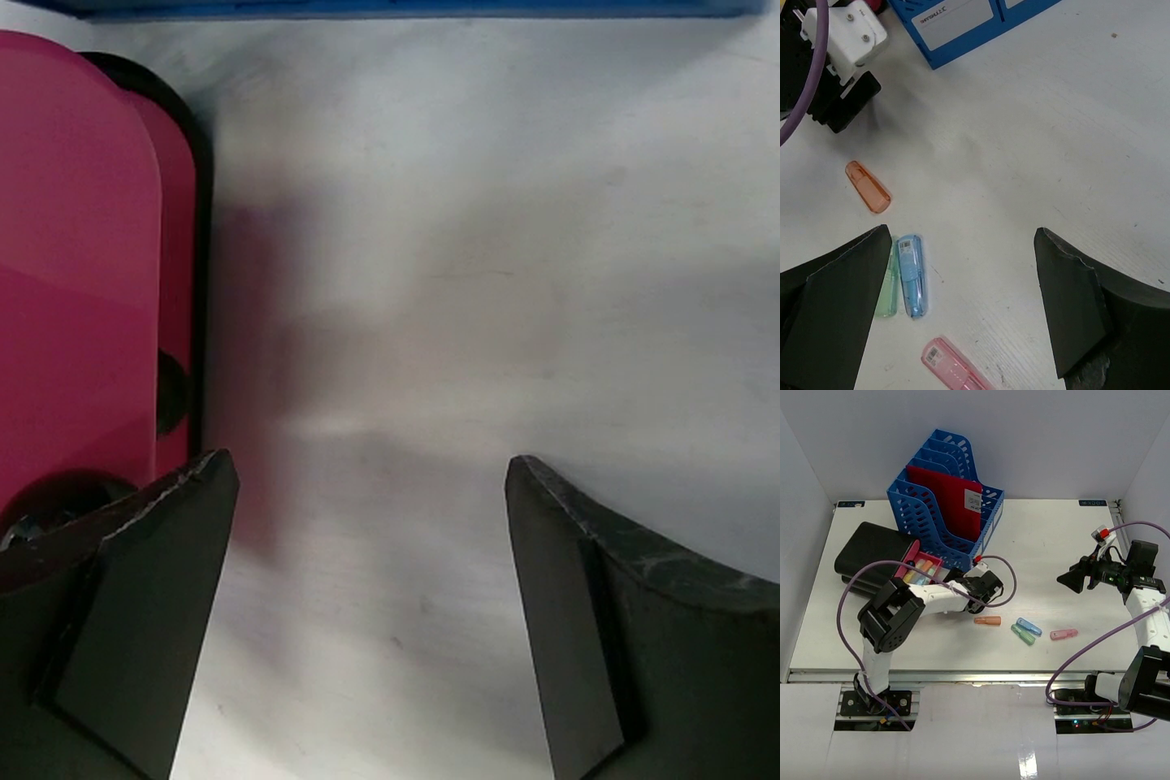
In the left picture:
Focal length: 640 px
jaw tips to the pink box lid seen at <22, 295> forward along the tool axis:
22 millimeters.
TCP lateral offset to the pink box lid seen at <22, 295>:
Left: 75 millimeters.
